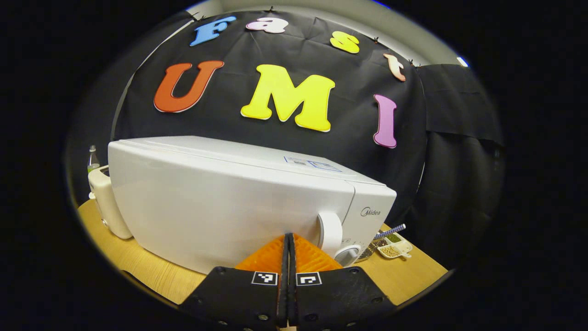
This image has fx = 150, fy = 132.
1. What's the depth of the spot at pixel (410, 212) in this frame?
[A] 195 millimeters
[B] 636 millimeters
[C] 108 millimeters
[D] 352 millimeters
B
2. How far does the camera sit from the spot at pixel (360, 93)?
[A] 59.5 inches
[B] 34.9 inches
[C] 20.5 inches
C
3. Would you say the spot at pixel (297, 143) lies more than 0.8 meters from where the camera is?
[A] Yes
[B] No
B
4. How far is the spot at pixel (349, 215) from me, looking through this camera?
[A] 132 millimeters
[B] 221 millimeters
A
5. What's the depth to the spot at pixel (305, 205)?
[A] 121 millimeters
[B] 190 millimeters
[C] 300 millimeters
A
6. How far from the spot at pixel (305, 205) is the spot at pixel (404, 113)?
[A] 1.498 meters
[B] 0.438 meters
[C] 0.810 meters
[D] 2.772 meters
C
